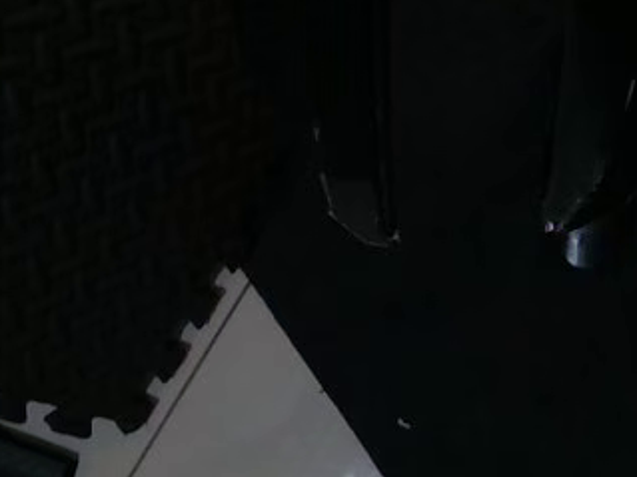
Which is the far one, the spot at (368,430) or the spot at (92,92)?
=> The spot at (368,430)
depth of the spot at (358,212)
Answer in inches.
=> 3.7 inches
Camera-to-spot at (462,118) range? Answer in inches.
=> 23.9 inches
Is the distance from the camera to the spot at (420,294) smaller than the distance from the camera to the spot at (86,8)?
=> No
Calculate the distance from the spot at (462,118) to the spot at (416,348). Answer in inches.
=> 7.0 inches
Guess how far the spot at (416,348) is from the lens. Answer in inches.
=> 23.3 inches
